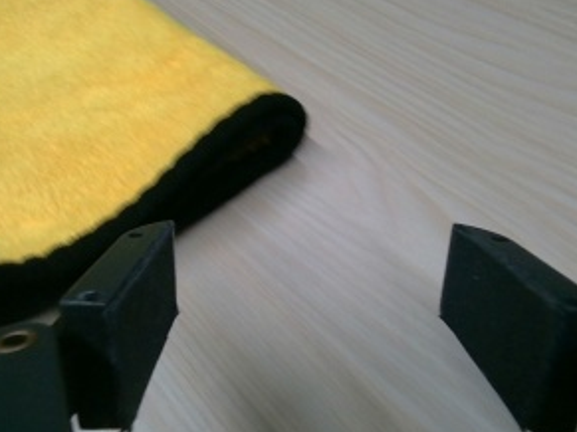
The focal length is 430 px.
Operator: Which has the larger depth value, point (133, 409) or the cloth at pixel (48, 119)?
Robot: the cloth at pixel (48, 119)
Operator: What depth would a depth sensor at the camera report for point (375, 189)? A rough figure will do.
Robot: 175 mm
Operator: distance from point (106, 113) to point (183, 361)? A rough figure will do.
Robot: 119 mm
